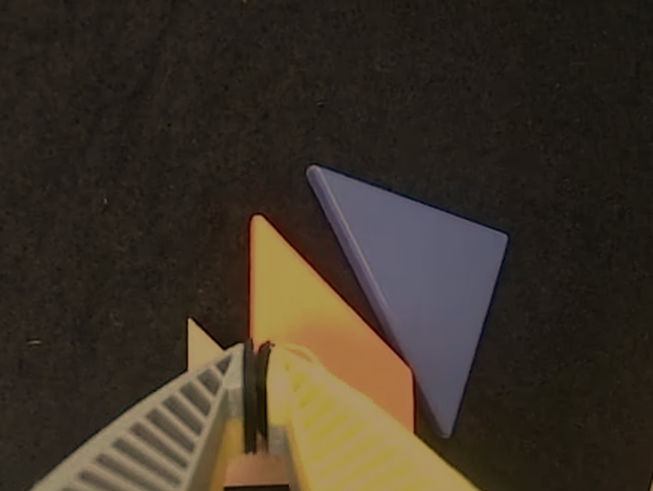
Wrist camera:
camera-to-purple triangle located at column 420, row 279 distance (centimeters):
15.2
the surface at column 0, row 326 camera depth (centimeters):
14.2
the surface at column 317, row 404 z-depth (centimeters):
11.2
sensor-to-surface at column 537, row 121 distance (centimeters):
17.2
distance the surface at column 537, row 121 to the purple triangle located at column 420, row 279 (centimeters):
5.2
